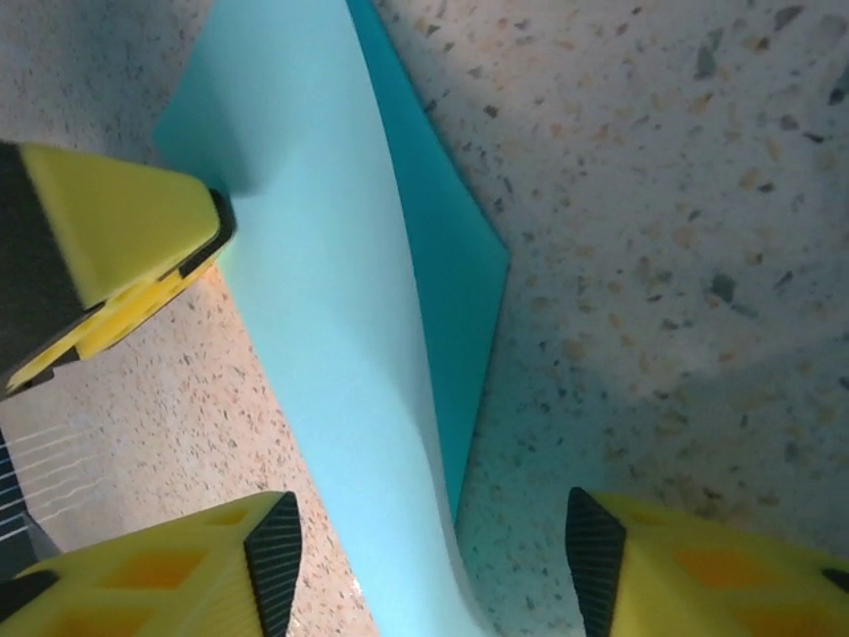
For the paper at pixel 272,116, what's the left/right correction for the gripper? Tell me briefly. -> 1.6 inches to the left.
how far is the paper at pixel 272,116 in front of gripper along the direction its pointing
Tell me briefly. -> 2.9 inches forward.
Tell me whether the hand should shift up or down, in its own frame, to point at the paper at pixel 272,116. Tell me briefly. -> It's up in the gripper's frame.
